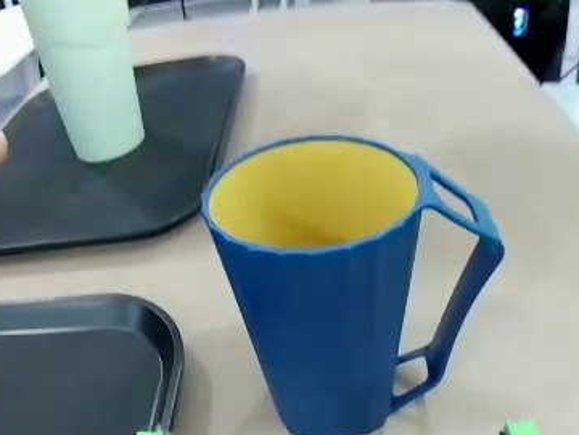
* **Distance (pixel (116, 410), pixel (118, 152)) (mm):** 280
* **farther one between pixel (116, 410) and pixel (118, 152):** pixel (118, 152)
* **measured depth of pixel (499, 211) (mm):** 376
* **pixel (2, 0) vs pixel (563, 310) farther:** pixel (2, 0)
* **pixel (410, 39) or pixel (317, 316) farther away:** pixel (410, 39)
